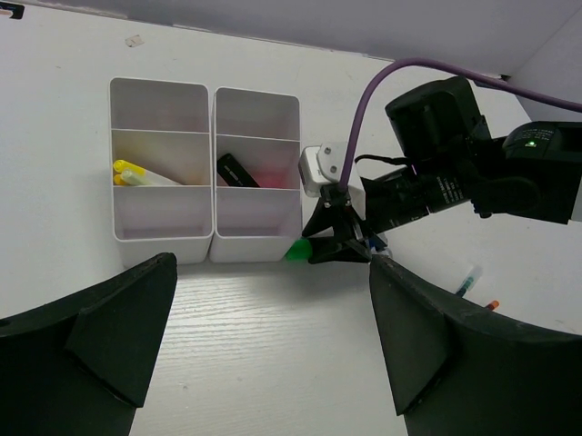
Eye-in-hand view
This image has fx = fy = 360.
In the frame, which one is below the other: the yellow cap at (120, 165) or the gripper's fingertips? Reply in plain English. In the frame, the gripper's fingertips are below the yellow cap at (120, 165).
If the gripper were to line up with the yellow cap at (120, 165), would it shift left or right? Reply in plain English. In this image, the yellow cap at (120, 165) sits on the gripper's left.
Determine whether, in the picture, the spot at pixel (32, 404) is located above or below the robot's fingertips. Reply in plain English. In the picture, the spot at pixel (32, 404) is below the robot's fingertips.
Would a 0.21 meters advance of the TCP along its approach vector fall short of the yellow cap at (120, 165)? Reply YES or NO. NO
